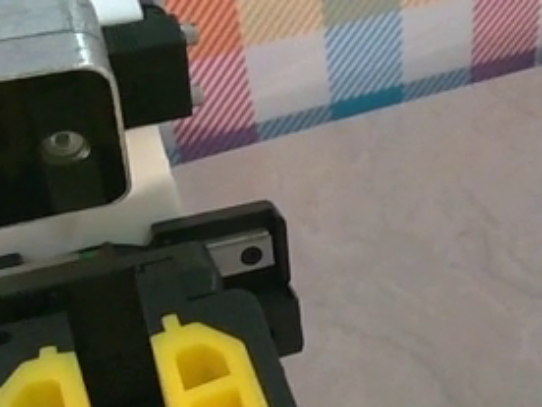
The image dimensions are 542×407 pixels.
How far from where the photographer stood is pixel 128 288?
18.8 cm

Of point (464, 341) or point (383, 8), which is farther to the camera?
point (383, 8)

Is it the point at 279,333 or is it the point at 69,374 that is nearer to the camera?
the point at 69,374

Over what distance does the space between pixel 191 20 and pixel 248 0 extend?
59mm

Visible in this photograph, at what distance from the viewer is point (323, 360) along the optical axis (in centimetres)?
54.6

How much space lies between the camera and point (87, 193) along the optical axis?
0.165 m

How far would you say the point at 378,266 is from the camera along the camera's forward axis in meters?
0.621

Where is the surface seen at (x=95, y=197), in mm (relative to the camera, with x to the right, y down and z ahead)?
(-37, -1, 166)

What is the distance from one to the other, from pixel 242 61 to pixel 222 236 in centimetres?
62.3

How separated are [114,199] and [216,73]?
652 mm

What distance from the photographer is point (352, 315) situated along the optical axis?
58.0cm

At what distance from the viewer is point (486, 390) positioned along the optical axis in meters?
0.505

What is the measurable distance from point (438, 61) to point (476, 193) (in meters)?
0.254

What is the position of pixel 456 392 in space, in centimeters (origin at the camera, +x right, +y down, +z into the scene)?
(12.6, 12.8, 50.7)

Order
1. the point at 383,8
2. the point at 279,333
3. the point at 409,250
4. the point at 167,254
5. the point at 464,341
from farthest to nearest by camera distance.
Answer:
1. the point at 383,8
2. the point at 409,250
3. the point at 464,341
4. the point at 279,333
5. the point at 167,254

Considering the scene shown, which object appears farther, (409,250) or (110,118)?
(409,250)

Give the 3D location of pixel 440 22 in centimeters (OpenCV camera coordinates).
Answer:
(18.7, -19.6, 86.0)

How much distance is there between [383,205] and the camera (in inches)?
27.01

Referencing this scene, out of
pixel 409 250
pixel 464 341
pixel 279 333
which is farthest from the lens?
pixel 409 250

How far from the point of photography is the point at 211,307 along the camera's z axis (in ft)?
0.575

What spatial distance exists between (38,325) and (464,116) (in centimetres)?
67.1

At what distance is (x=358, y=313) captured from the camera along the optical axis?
0.581 meters

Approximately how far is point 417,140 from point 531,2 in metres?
0.254
